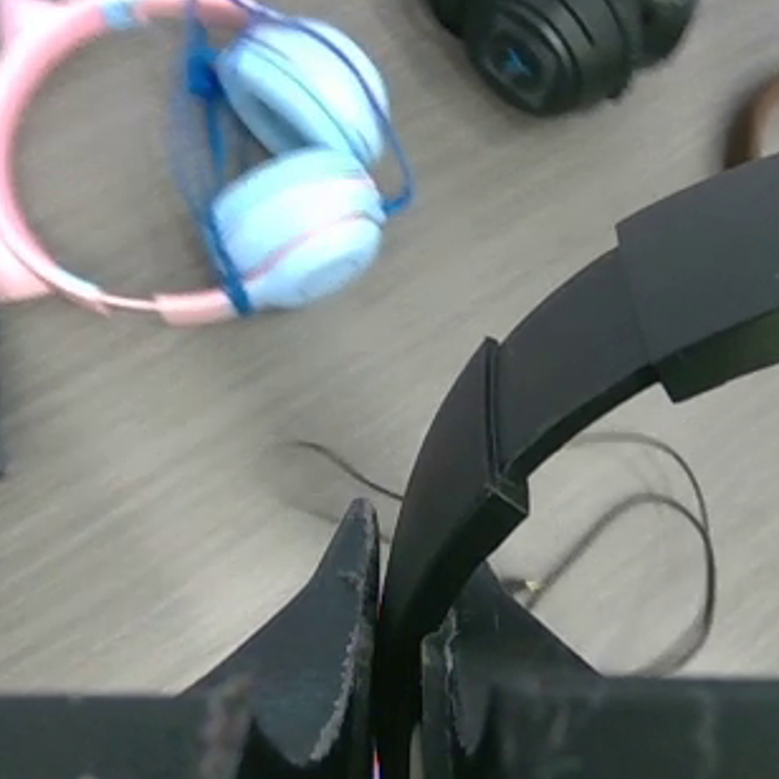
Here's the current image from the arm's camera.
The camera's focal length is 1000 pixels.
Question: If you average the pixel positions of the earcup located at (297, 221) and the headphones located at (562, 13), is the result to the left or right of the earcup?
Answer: Right.

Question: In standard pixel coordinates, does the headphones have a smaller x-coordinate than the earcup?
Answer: No.

